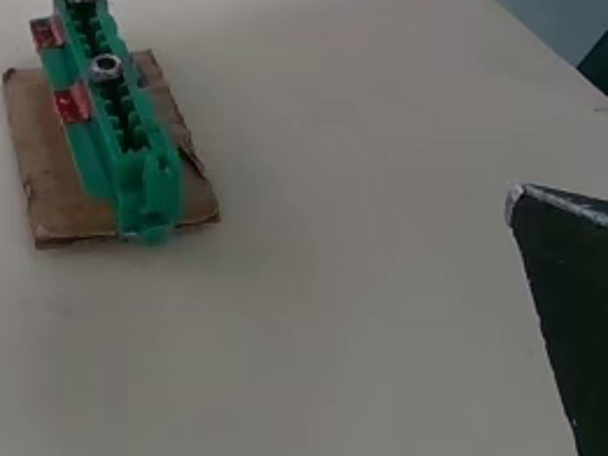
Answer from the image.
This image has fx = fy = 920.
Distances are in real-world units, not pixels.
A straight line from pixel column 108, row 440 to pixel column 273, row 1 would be 10 cm long.
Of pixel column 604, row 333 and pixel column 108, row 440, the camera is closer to pixel column 604, row 333.
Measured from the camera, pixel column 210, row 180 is 15 cm away.
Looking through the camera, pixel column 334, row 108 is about 16 cm away.
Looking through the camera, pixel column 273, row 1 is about 18 cm away.
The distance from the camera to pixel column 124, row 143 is 13 cm.
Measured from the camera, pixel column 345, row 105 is 16 cm away.
